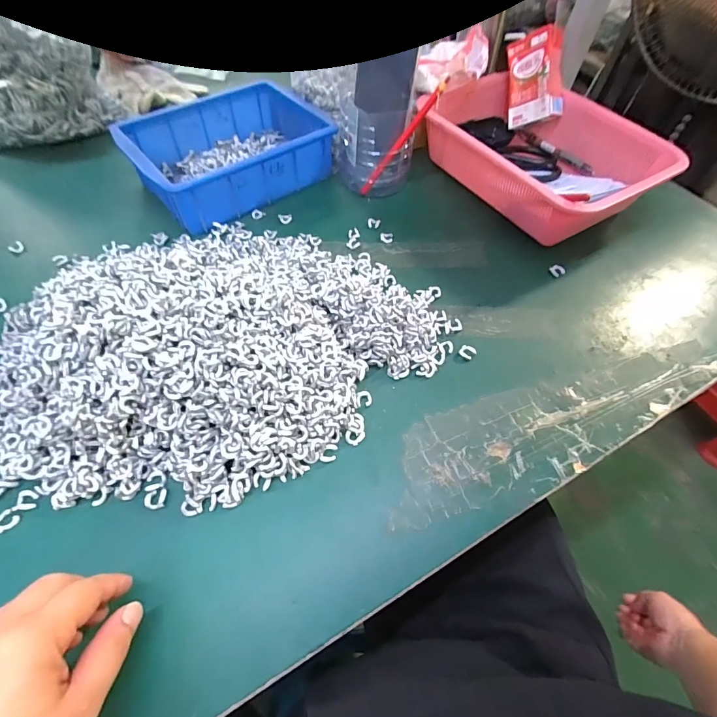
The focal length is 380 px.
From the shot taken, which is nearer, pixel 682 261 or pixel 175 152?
pixel 682 261

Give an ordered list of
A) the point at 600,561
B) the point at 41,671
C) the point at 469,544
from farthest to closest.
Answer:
1. the point at 600,561
2. the point at 469,544
3. the point at 41,671

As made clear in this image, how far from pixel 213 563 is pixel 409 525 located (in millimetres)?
147

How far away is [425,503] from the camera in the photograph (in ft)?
1.014

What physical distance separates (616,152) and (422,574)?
577 millimetres

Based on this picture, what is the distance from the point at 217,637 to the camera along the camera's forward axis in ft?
0.827

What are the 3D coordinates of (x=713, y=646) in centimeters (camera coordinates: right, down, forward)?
(38.0, 30.8, 41.2)

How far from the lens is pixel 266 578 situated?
0.903 ft

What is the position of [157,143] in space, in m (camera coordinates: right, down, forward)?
(-0.274, -0.293, 0.523)

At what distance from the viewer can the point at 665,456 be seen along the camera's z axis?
107.7 cm

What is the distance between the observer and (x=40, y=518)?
29.5cm

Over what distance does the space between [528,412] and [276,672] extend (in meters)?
0.282

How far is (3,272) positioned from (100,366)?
0.870ft

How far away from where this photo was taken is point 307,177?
0.527 meters

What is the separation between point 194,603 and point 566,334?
0.415m

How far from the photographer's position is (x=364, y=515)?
30.1 cm

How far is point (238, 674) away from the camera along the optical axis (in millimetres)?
244

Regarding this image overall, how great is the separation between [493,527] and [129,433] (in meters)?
0.301

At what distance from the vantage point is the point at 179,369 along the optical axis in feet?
0.992

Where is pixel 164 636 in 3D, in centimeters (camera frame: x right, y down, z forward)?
(-12.6, 18.0, 24.9)

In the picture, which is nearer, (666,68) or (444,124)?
(444,124)

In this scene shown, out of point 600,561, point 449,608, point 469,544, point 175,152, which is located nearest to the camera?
point 469,544

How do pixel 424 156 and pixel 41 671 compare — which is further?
pixel 424 156
